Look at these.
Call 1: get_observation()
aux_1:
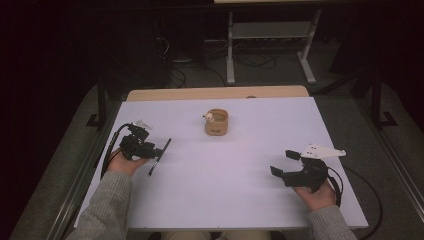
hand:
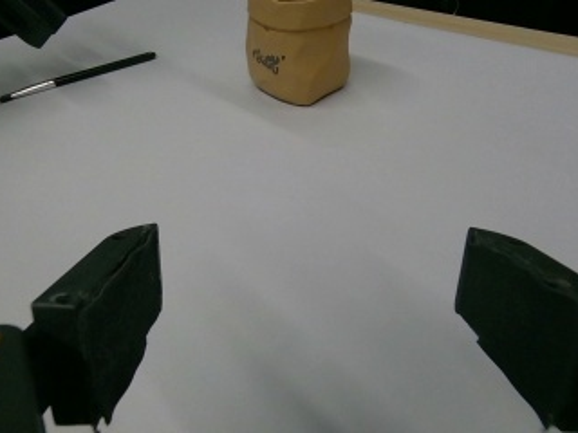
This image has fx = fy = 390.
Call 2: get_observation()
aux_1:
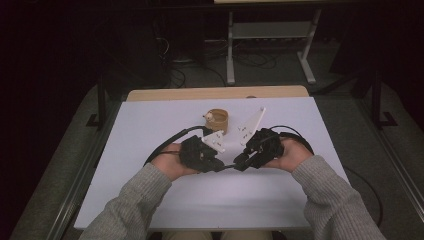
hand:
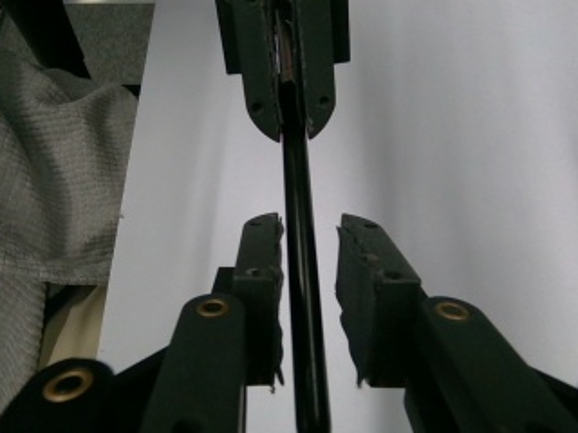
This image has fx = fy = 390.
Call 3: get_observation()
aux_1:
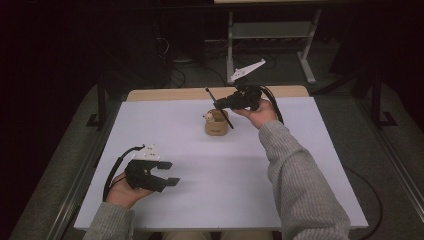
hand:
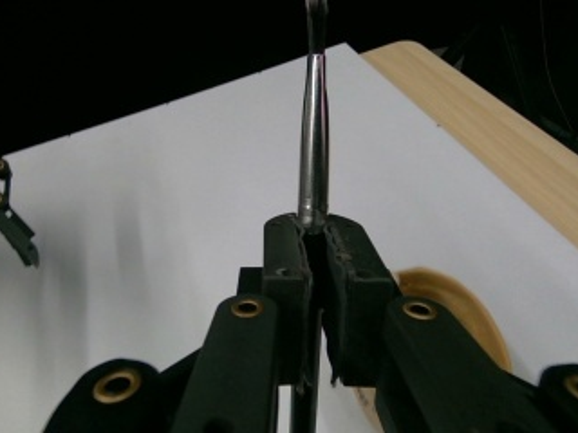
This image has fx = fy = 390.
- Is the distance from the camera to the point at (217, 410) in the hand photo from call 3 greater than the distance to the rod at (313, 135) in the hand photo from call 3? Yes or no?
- No.
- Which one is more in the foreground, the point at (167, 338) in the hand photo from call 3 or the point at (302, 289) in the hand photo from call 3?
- The point at (302, 289) in the hand photo from call 3 is closer.
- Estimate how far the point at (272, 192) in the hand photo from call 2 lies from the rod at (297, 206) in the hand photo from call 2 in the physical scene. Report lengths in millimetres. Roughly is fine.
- My estimate is 145 mm.
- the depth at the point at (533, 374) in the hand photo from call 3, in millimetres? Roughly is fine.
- I'd say 245 mm.
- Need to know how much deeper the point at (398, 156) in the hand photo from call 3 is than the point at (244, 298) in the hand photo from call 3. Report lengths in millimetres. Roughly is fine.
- That's about 305 mm.
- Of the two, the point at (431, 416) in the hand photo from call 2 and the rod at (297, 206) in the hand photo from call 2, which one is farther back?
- The rod at (297, 206) in the hand photo from call 2 is the more distant one.
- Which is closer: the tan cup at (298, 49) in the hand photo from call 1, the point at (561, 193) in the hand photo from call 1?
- That would be the point at (561, 193) in the hand photo from call 1.
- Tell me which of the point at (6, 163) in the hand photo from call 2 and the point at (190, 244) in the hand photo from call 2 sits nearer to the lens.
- the point at (190, 244) in the hand photo from call 2
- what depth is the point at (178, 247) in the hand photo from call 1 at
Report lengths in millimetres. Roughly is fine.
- Looks like 214 mm.
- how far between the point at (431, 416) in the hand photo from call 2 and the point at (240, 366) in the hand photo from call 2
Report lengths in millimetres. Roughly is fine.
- Best guess: 34 mm.
